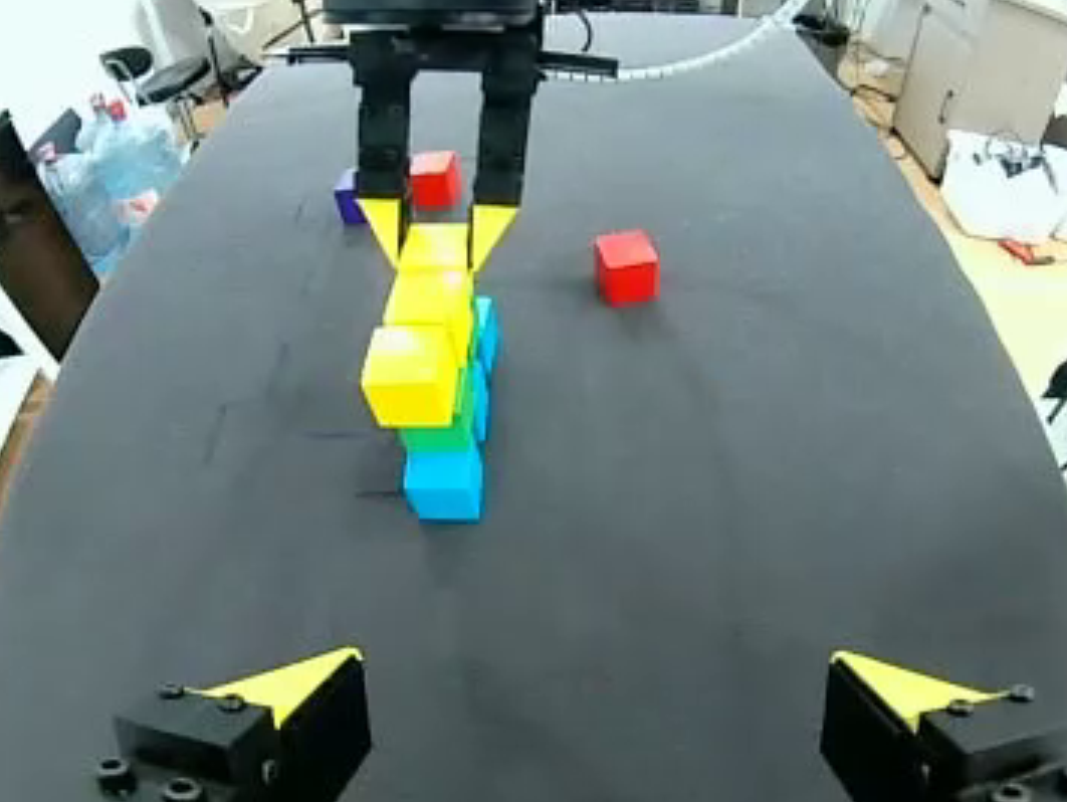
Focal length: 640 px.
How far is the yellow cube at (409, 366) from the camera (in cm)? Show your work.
True size ≈ 4.0 cm
Edges: (409, 327), (409, 426)
Size in the image = 426 − 327 = 99 px
Distance = focal length × true size ÷ size in the image = 640 × 4.0 ÷ 99 = 25.9 cm
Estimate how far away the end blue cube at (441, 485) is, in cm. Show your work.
True size ≈ 3.4 cm
Edges: (405, 485), (480, 485)
Size in the image = 480 − 405 = 75 px
Distance = focal length × true size ÷ size in the image = 640 × 3.4 ÷ 75 = 29.0 cm
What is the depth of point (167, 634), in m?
0.257
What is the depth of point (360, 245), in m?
0.418
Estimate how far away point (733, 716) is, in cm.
24.2
